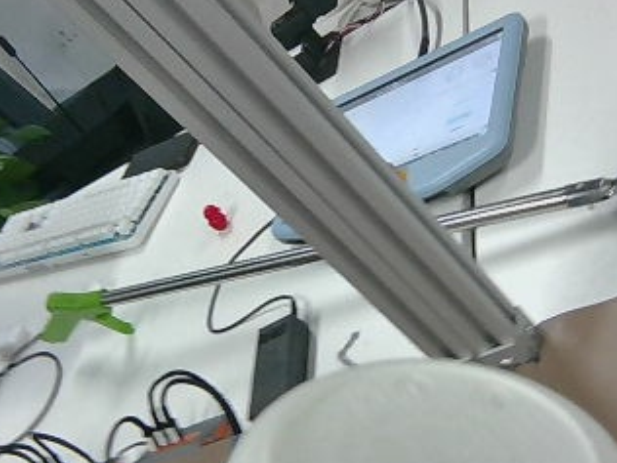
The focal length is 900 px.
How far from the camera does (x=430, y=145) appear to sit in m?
0.882

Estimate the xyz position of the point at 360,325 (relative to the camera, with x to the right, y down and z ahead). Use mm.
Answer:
(48, 86, 835)

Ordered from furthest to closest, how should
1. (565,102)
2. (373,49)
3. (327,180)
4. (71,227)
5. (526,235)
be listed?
1. (71,227)
2. (373,49)
3. (565,102)
4. (526,235)
5. (327,180)

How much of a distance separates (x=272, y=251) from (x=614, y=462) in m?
0.880

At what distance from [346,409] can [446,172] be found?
2.368 feet

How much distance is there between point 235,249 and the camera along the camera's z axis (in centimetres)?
106.1

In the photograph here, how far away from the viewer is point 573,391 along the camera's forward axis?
547 millimetres

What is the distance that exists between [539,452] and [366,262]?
1.329 feet

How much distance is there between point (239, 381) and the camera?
2.937ft

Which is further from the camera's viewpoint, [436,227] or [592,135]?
[592,135]

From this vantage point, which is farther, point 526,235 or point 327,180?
point 526,235

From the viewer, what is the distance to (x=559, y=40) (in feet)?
2.967

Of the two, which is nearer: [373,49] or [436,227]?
[436,227]

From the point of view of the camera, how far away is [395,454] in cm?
12.3

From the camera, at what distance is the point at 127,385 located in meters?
1.028

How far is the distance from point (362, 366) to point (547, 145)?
2.351 feet

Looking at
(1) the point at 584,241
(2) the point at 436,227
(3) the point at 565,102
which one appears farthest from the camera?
(3) the point at 565,102

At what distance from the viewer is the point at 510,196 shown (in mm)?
811

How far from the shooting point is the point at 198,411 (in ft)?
2.881

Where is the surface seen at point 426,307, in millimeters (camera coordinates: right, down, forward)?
(72, 47, 552)

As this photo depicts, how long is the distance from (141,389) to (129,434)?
0.304 ft

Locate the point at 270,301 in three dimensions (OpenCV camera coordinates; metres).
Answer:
(-0.039, 0.073, 0.942)
